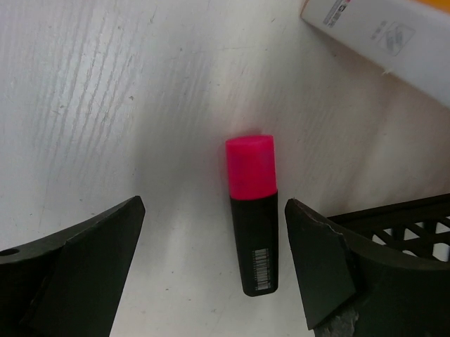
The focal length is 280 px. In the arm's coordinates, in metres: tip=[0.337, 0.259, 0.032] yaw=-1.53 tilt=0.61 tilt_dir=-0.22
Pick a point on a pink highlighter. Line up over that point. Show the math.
Pink highlighter: at (250, 154)
Where the gripper would land: (210, 192)
Offset right in the image ≈ 0.019 m
Offset up in the image ≈ 0.026 m
Image right, in the arm's axes = (cos(yaw), sin(yaw)) = (cos(-1.53), sin(-1.53)) = (0.041, -0.999)
Image up, in the arm's axes = (-sin(yaw), cos(yaw)) = (0.999, 0.041)
Move = offset right × image right + offset up × image up = 0.019 × (0.041, -0.999) + 0.026 × (0.999, 0.041) = (0.027, -0.018) m
New position = tip + move = (0.337, 0.259) + (0.027, -0.018) = (0.364, 0.241) m
Length of the move = √(0.027² + (-0.018)²) = 0.032 m
Already lined up (within 0.02 m)? 0.032 ≥ 0.02, so no
